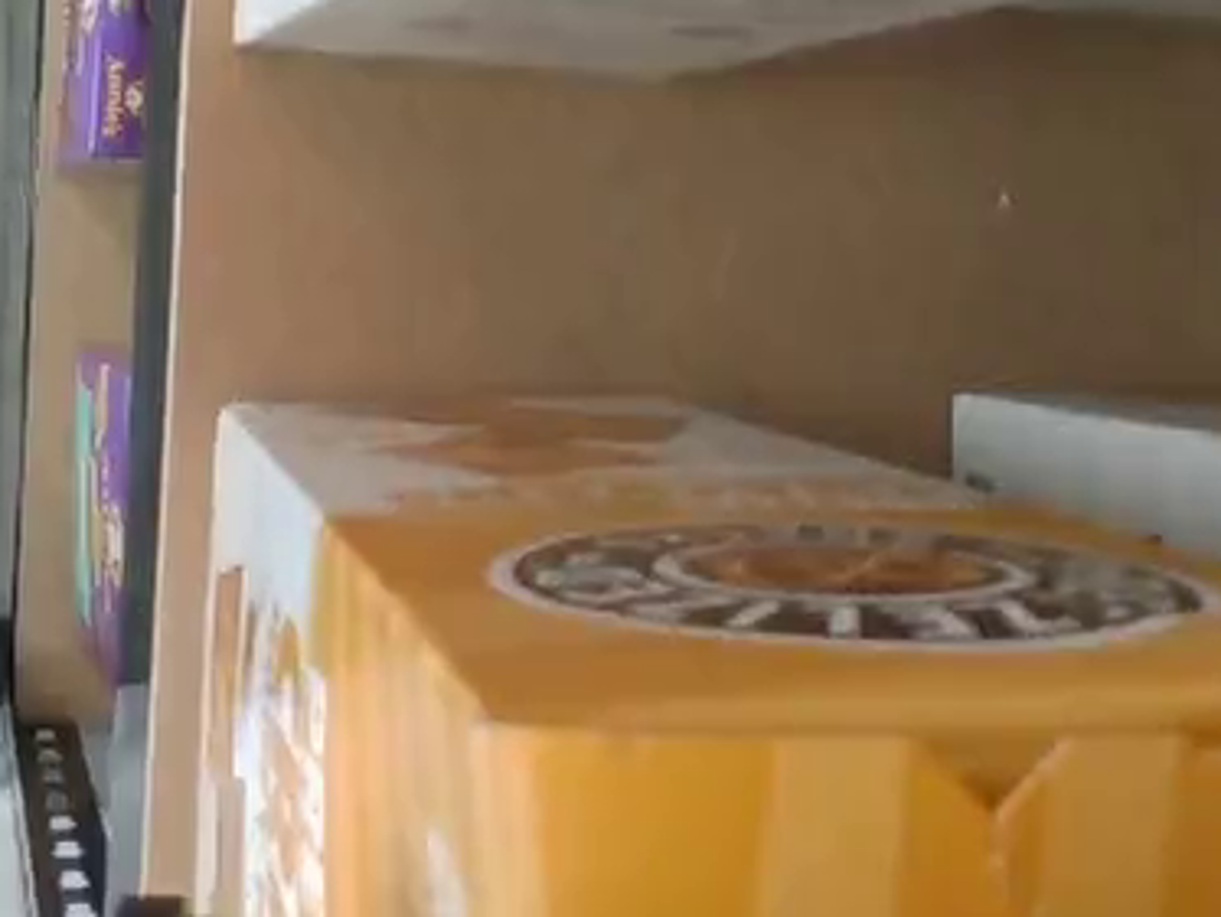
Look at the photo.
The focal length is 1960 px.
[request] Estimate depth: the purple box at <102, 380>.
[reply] 0.857 meters
